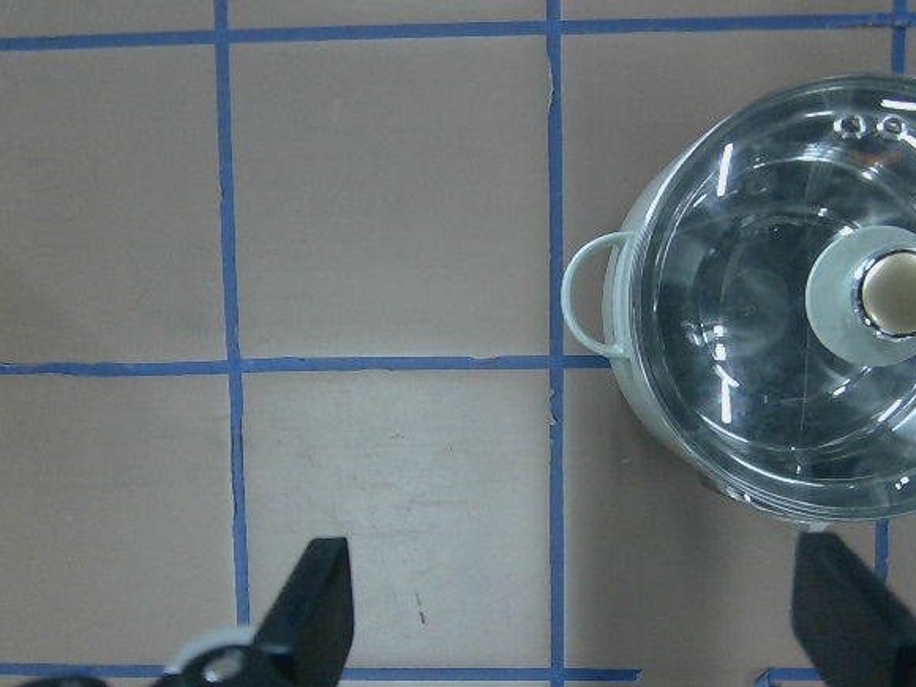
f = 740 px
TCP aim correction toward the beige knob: Right: 6.2 inches; up: 1.6 inches
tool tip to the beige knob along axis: 7.4 inches
